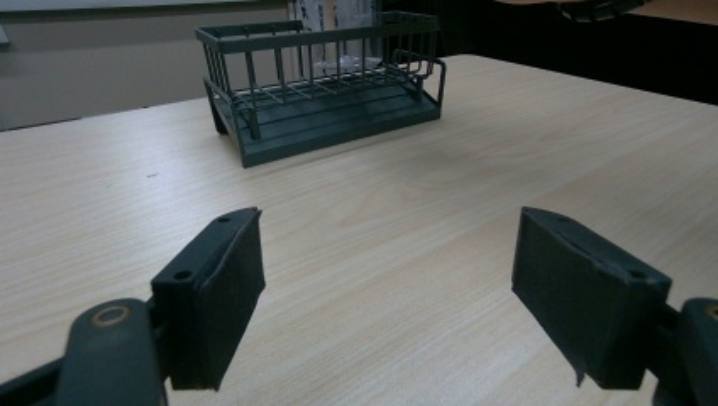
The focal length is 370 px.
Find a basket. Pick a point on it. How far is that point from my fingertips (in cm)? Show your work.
Where the fingertips would meet: at (390, 227), depth ≈ 11.4 cm
Basket: at (327, 80), depth ≈ 42.7 cm
Ahead = object depth - fingertip depth = 42.7 - 11.4 = 31.3 cm
Right of the fingertips ≈ -4.6 cm
Down from the fingertips ≈ -15.1 cm
Total distance = sqrt(ahead^2 + right^2 + down^2) = sqrt(31.3^2 + (-4.6)^2 + (-15.1)^2) = 35.1 cm
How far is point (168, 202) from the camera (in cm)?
28.7
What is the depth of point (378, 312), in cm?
19.6
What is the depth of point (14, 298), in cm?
20.4
